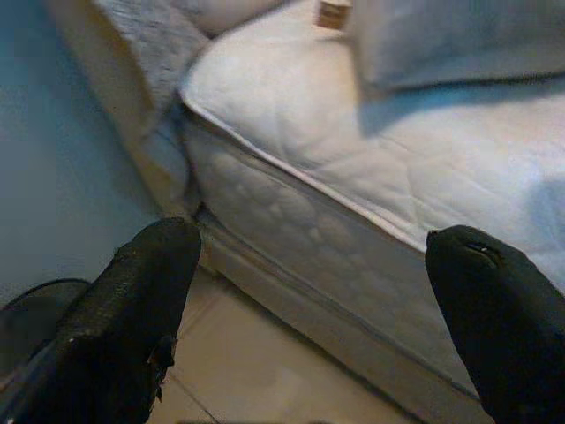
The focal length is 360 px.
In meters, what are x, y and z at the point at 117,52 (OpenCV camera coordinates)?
(-0.210, -0.204, 0.455)

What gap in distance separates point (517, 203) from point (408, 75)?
0.157m

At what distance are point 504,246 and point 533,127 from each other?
36.3 centimetres

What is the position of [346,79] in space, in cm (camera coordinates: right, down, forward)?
(7.6, -16.8, 45.0)

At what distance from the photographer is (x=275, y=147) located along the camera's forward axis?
1.493 ft

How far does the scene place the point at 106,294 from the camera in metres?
0.063

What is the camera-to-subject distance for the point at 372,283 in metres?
0.473

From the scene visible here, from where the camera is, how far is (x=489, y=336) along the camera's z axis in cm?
7.4

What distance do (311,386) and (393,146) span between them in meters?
0.617

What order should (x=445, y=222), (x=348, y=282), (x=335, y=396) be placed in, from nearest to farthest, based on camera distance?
(x=445, y=222)
(x=348, y=282)
(x=335, y=396)

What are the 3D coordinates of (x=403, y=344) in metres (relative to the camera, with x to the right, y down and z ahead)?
(0.172, 0.188, 0.524)

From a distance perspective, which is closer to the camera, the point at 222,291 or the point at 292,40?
the point at 292,40

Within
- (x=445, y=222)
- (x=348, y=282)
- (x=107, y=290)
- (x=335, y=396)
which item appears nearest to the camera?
(x=107, y=290)

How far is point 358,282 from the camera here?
49.1cm

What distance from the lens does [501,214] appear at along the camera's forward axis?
1.085ft

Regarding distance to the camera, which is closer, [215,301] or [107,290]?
[107,290]

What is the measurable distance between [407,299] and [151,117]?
1.356 ft

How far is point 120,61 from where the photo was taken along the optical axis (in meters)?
0.466

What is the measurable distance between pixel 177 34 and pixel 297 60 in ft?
0.592

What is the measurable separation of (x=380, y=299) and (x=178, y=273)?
439 mm

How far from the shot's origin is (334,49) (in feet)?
1.628

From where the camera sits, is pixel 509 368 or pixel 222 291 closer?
pixel 509 368

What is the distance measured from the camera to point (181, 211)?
0.739 metres
